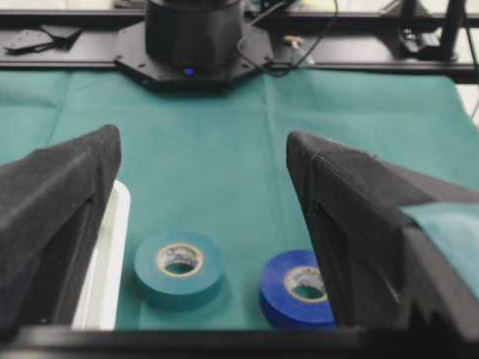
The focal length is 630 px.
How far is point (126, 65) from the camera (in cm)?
85.0
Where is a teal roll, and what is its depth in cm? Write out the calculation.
Pixel: (178, 265)
Endpoints: (134, 271), (222, 271)
Apparent size = 222 − 134 = 88 px
True size ≈ 6.9 cm
Depth = focal length × true size / apparent size = 630 × 6.9 / 88 = 49.4 cm
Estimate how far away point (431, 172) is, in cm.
65.7
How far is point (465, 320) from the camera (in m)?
0.087
